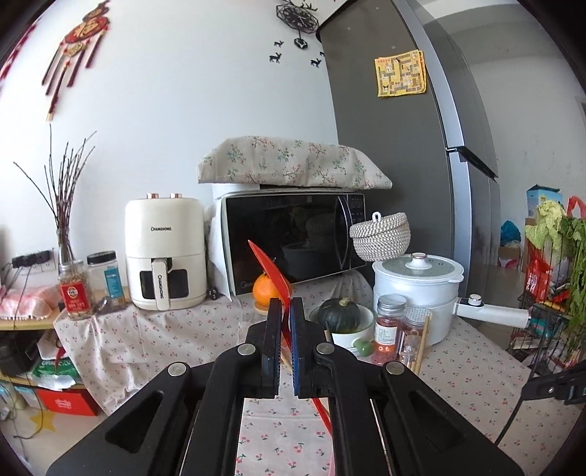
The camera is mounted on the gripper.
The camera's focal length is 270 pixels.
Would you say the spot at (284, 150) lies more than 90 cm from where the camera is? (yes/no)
no
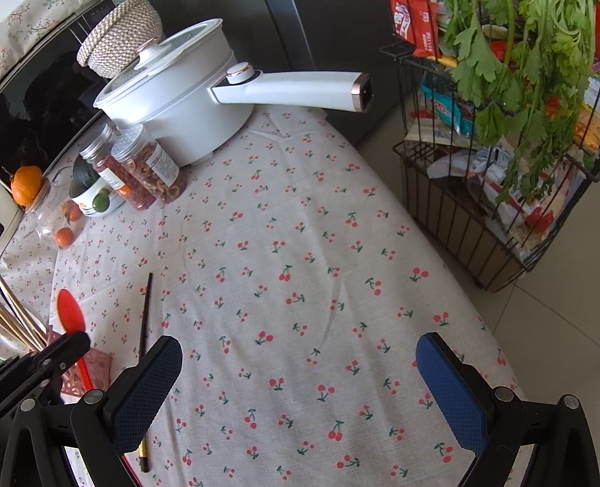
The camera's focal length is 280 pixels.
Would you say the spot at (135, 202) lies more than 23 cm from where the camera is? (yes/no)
yes
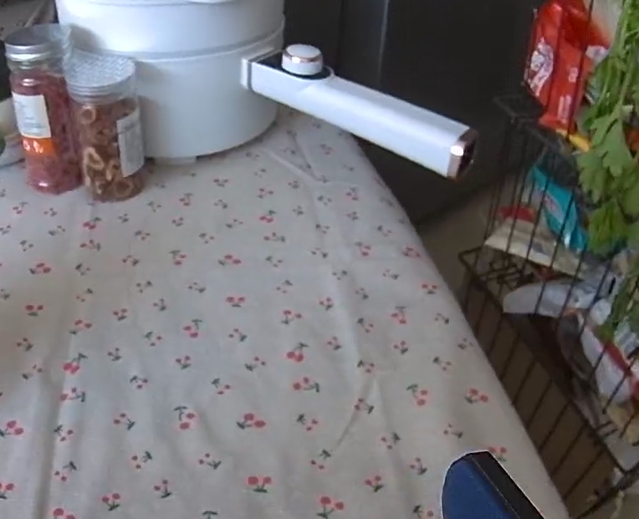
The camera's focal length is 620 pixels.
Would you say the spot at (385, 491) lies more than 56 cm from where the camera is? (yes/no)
no
